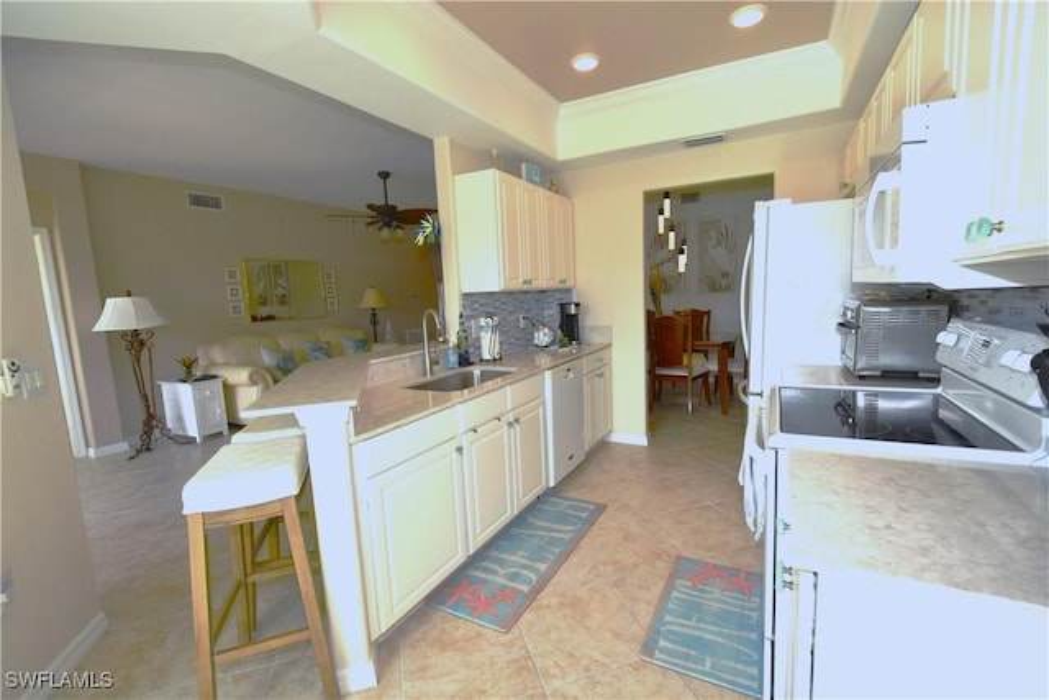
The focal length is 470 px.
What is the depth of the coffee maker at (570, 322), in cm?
385.7
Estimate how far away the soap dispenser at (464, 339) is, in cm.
300.2
